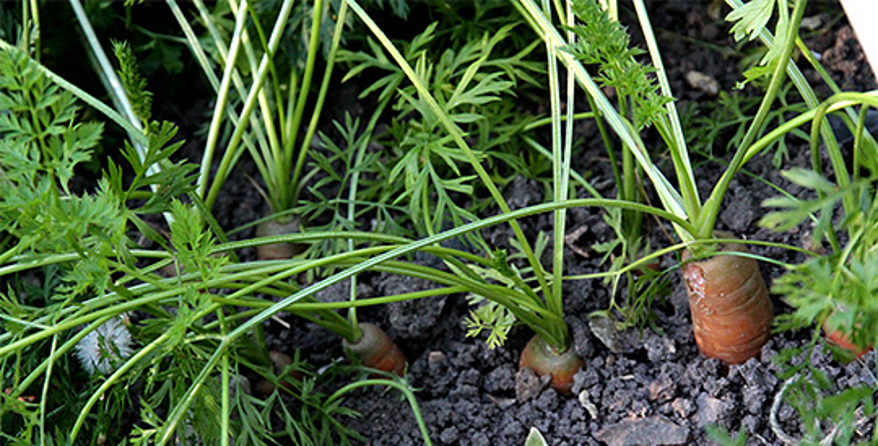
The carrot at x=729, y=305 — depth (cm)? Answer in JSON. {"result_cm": 64.8}
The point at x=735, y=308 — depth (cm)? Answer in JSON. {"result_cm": 64.9}
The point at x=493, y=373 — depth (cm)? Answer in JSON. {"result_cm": 70.7}
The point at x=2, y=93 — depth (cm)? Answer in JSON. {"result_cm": 56.5}
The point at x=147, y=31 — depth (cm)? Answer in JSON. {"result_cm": 83.4}
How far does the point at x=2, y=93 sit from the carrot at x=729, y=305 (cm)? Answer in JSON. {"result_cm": 32.8}
